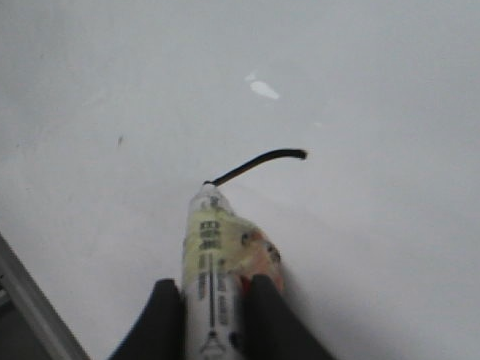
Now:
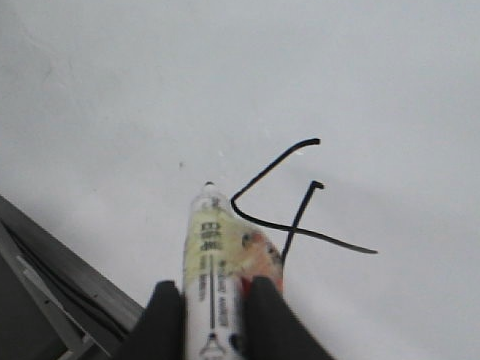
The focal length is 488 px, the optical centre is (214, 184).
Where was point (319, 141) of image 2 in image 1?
[305, 155]
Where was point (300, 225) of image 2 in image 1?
hidden
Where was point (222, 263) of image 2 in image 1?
moved
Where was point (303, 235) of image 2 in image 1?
hidden
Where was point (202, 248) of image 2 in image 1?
moved
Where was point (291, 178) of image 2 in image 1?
[257, 196]
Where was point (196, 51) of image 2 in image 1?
out of view
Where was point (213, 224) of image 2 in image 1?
moved
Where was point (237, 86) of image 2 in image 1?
[207, 50]
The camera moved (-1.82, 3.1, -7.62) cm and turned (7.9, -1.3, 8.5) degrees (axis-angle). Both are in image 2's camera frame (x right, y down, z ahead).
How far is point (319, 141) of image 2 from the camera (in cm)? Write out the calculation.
Same point in image 1: (305, 155)
Lens distortion: small
Corrected for the turn = (305, 155) rotated by (-7.9, 1.3, -8.5) degrees = (316, 208)
Parallax in y = 208 - 141 = 67 px
Pixels from centre = 208 - 184 = 24 px
Depth = (focal length * move down - pixels from centre * move ahead) / parallax = (488 * 3.1 - 24 * (-7.62)) / 67 = (1512.8 - (-182.88)) / 67 = 1695.68 / 67 = 25.3 cm
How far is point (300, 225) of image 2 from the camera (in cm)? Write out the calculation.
Same point in image 1: hidden, so can't triangulate
Depth: about 25.9 cm
